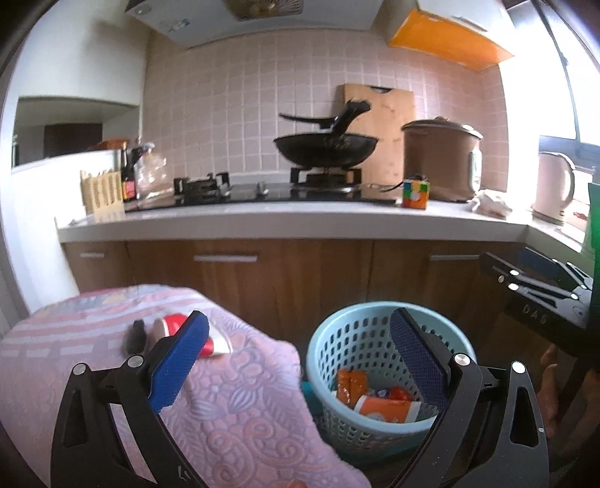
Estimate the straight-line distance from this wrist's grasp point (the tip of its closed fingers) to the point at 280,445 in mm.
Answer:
138

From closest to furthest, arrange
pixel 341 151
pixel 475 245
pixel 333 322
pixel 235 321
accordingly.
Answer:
pixel 235 321 < pixel 333 322 < pixel 475 245 < pixel 341 151

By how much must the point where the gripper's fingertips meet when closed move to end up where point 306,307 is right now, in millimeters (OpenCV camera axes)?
(15, 96, 374)

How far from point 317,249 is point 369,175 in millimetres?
571

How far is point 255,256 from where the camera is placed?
45.8 cm

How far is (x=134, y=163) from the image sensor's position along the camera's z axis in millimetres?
784

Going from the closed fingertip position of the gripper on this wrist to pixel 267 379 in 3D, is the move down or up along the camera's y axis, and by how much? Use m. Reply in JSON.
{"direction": "down", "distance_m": 0.107}

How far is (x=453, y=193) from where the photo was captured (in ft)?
1.769

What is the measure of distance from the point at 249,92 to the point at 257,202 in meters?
0.680

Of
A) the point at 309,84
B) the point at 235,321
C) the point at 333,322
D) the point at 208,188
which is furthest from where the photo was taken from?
the point at 309,84

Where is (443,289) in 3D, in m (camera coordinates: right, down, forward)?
(0.342, 0.098, 0.468)

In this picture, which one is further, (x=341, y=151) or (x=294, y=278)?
(x=341, y=151)

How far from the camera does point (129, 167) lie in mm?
766

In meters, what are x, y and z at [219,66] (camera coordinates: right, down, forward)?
(-0.372, -0.840, 0.770)

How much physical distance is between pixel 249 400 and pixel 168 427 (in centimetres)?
9.0

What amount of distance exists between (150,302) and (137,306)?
25 millimetres

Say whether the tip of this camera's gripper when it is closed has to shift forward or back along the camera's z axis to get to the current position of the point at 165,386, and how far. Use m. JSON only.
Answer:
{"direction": "back", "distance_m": 0.068}

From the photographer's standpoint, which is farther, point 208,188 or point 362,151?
point 208,188

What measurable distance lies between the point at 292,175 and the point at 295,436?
0.670 m

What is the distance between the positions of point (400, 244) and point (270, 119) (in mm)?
766

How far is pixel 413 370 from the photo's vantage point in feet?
0.259

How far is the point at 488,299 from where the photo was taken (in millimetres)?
470

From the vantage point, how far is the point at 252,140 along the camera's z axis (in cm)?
90.7

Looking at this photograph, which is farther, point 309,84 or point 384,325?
point 309,84

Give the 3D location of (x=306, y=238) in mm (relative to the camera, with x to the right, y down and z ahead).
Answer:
(12, -20, 440)

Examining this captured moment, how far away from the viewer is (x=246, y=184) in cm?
84.8

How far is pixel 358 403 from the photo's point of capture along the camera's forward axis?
34.8 centimetres
